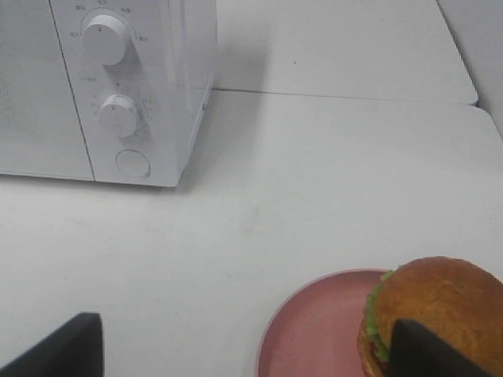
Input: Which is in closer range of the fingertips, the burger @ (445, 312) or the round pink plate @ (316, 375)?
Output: Pretty sure it's the burger.
